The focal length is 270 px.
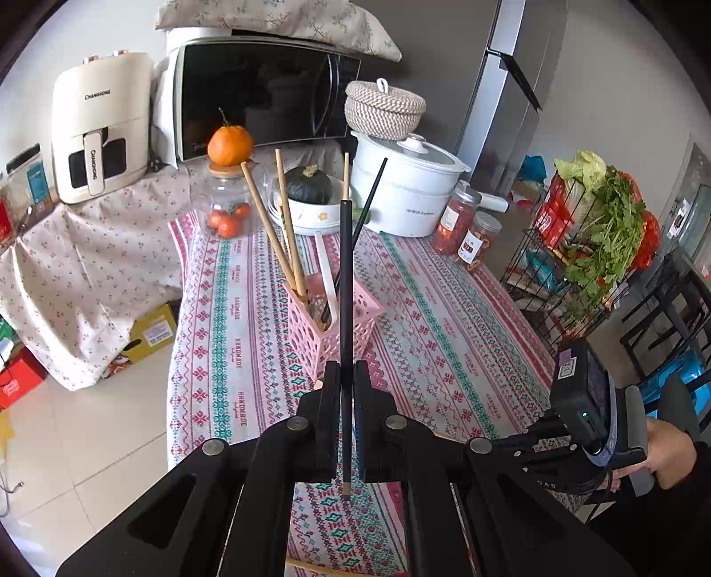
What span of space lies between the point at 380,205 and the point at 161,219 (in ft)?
1.578

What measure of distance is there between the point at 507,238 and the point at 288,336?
1868 mm

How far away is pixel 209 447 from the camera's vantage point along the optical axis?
0.064 metres

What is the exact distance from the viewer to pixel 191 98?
333 mm

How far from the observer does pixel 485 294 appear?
49.7cm

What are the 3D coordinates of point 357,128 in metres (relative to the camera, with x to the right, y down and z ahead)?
(0.020, -0.359, 0.490)

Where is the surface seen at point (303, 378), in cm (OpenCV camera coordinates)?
(-5.2, 9.4, 31.3)

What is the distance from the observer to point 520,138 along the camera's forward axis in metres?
0.845

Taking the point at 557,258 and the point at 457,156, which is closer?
the point at 557,258

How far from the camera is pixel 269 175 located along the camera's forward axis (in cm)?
63.7

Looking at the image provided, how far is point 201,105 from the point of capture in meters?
0.359

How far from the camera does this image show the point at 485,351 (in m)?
0.390

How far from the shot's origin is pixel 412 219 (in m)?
0.519

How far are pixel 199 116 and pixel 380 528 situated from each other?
2.218ft

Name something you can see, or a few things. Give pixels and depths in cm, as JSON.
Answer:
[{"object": "black chopstick", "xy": [345, 310], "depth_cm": 13.3}, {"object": "white spoon", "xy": [327, 284], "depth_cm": 29.6}, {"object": "pink basket", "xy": [331, 331], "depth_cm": 24.6}, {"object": "tablecloth", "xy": [444, 328], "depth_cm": 41.1}]

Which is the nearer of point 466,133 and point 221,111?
point 221,111

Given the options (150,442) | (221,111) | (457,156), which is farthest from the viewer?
(457,156)

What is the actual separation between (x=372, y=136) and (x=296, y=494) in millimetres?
607
